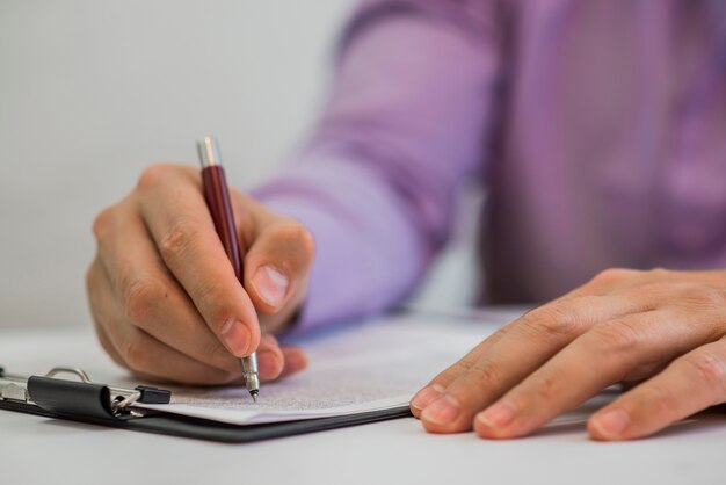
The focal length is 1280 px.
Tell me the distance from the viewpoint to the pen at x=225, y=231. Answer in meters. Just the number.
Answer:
0.560
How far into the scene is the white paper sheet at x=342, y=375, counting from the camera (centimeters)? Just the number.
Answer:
58.2
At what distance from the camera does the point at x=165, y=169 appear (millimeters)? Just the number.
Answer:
613
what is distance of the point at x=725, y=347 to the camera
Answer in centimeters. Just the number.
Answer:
46.9
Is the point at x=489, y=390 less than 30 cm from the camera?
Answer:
no
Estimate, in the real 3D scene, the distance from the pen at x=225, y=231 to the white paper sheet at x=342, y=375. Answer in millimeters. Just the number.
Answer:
85
